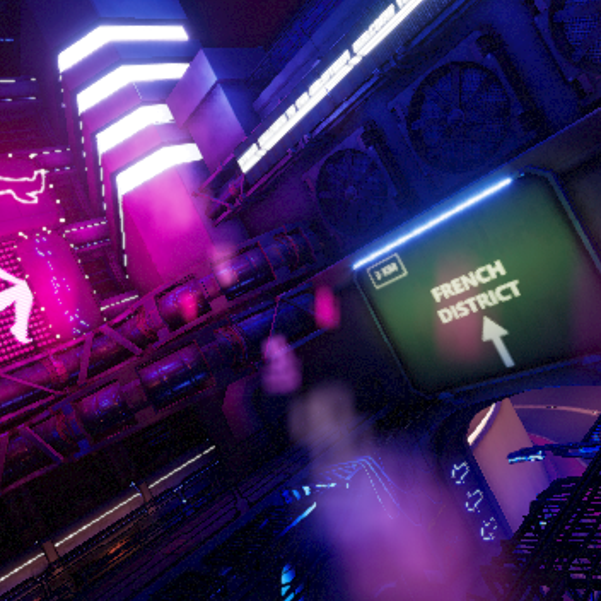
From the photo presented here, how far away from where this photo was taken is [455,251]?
18.1 metres

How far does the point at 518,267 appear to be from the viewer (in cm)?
1691

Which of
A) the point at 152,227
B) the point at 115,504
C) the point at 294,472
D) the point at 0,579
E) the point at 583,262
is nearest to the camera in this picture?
the point at 583,262

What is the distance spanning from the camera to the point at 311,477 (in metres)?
18.4

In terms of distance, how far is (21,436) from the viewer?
69.4 feet

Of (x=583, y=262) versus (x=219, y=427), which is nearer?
(x=583, y=262)

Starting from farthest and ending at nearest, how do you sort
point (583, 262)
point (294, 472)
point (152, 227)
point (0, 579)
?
point (152, 227), point (0, 579), point (294, 472), point (583, 262)

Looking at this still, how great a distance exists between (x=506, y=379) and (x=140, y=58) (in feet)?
80.4

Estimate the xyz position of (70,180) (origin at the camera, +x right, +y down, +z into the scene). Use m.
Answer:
(-13.42, -6.98, 30.63)

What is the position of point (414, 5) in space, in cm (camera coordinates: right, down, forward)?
(349, -930, 1785)

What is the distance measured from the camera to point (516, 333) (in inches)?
692

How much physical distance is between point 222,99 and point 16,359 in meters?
15.7

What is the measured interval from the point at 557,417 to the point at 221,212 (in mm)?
37439

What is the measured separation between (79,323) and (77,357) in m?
2.58

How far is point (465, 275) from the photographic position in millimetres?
18094

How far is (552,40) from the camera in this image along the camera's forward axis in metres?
17.1

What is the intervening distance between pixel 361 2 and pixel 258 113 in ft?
23.7

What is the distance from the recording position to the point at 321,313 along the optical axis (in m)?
23.1

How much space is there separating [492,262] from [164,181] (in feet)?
57.7

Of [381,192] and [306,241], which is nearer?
[381,192]

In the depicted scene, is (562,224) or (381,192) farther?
(381,192)

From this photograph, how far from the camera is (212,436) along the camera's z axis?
29605 millimetres

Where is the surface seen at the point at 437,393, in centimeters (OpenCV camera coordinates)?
(479, 333, 2001)
